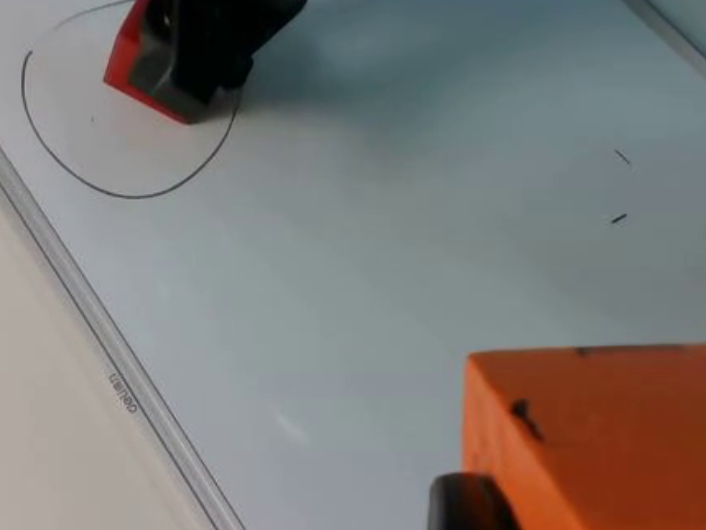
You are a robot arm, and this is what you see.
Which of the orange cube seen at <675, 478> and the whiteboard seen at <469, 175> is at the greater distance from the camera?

The whiteboard is more distant.

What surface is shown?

It is a smooth, pale board with a metallic-looking frame, like a whiteboard.

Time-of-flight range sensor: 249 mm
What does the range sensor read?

The time-of-flight range sensor reads 249 mm.

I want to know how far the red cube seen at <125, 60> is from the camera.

50.3 centimetres.

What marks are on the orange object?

Small black smudges

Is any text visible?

Yes, on the board's frame

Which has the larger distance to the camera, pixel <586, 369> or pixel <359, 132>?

Pixel <359, 132> is farther.

